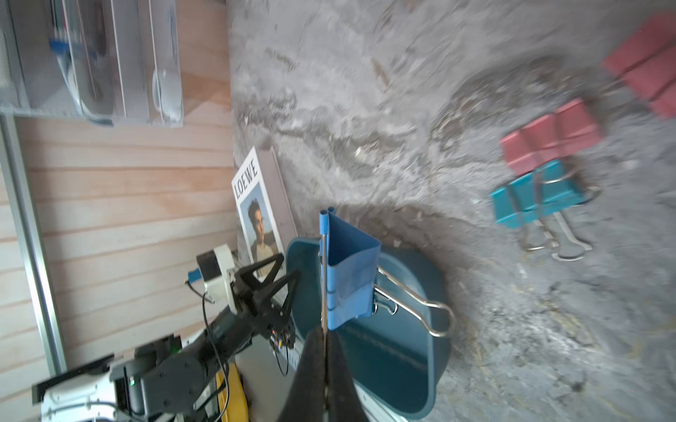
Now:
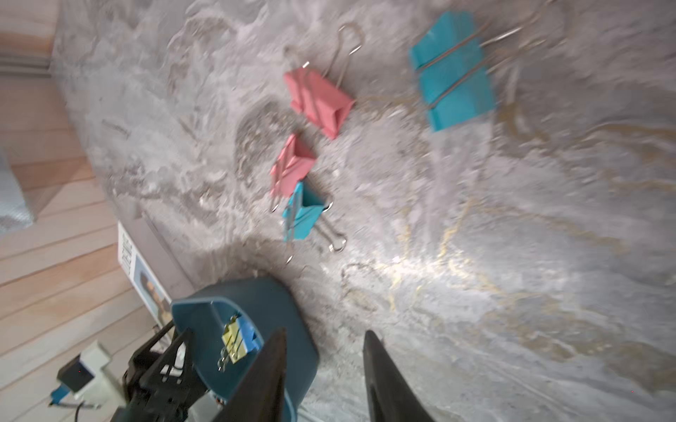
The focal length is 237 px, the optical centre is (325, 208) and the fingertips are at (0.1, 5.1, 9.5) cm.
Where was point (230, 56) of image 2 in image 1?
out of view
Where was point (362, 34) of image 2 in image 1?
out of view
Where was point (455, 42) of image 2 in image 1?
out of view
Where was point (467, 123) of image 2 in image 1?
out of view
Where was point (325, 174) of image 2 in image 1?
[603, 162]
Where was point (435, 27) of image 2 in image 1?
out of view
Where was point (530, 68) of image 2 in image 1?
out of view
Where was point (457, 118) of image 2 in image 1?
out of view
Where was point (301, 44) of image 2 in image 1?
out of view
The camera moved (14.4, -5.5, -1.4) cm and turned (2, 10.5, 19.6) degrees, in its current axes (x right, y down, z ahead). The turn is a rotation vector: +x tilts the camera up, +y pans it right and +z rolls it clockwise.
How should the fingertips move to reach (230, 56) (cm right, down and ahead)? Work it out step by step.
Same point in image 1: out of view, so can't triangulate
Depth ≈ 23.6 cm
Right of the camera ≈ -9.4 cm
Down from the camera ≈ -14.2 cm
From the fingertips = (right, down, depth) - fingertips = (-9.4, -14.2, 23.6) - (0.1, 5.1, 9.5) = (-9.5, -19.3, 14.1) cm
Between the fingers? no
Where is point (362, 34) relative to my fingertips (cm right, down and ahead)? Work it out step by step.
Same point in image 1: out of view, so can't triangulate
Depth ≈ 16.4 cm
Right of the camera ≈ 2.6 cm
Down from the camera ≈ -11.3 cm
From the fingertips = (right, down, depth) - fingertips = (2.6, -11.3, 16.4) - (0.1, 5.1, 9.5) = (2.5, -16.4, 6.9) cm
Between the fingers? no
